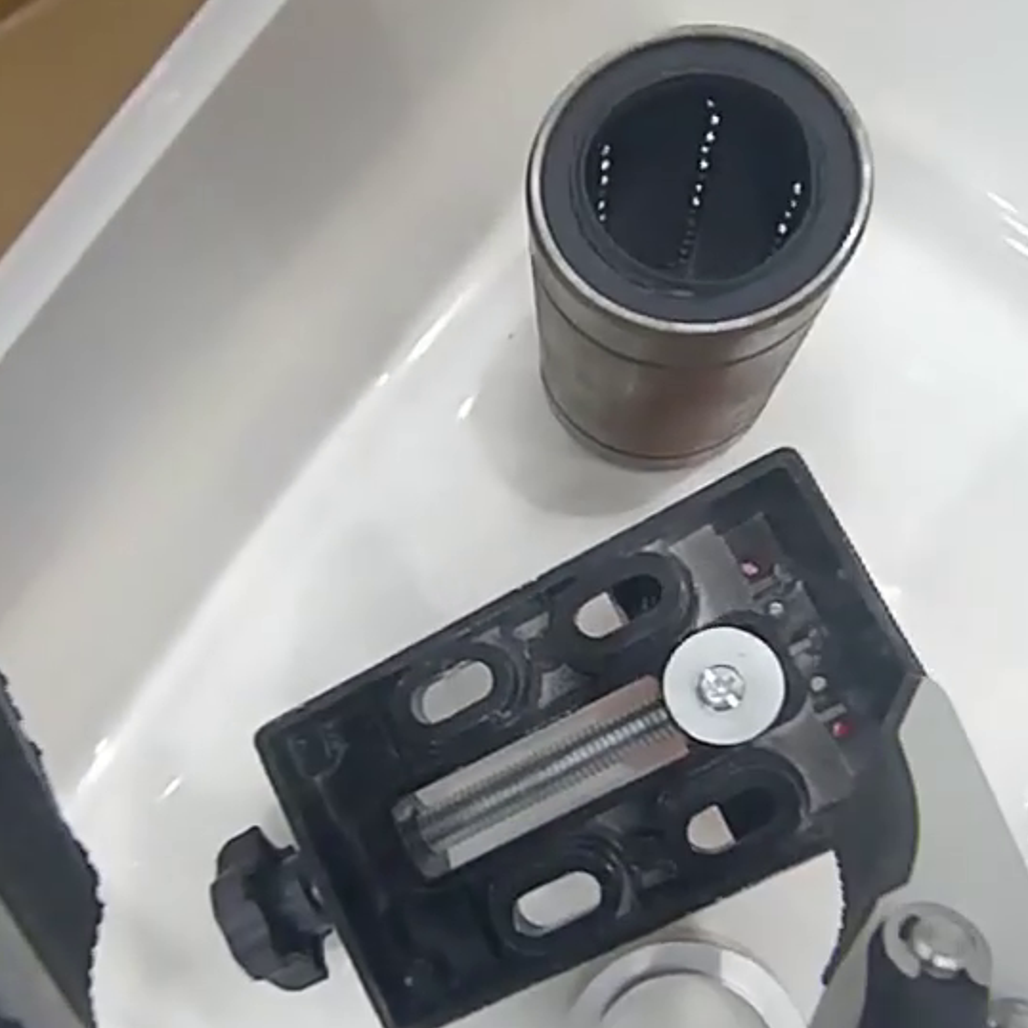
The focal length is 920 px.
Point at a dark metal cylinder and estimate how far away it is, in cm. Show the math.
Location: (702, 165)
Edge pixels: (531, 158), (814, 317)
Size in the image = sqrt((814 - 531)**2 + (317 - 158)**2) = 325 px
Real size ~ 4.9 cm
Distance = focal length * real size / size in the image = 920 * 4.9 / 325 = 13.9 cm
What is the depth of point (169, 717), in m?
0.21
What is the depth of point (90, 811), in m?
0.21
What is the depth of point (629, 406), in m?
0.17
